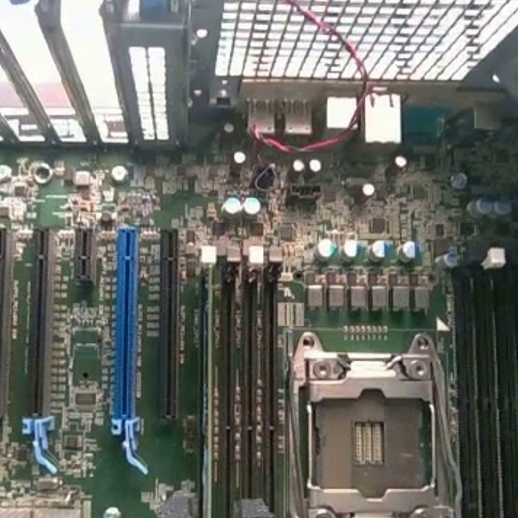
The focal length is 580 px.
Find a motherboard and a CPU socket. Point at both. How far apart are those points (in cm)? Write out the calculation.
Motherboard: at (224, 323), depth ≈ 28.1 cm
CPU socket: at (373, 480), depth ≈ 27.2 cm
Difference in the image plane ≈ 10.2 cm
Depth difference = 28.1 - 27.2 = 0.9 cm
Distance = sqrt(difference in the image plane^2 + depth difference^2) = sqrt(10.2^2 + 0.9^2) = 10.2 cm
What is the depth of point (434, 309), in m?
0.28
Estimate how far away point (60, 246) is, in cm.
28.5
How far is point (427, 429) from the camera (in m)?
0.28
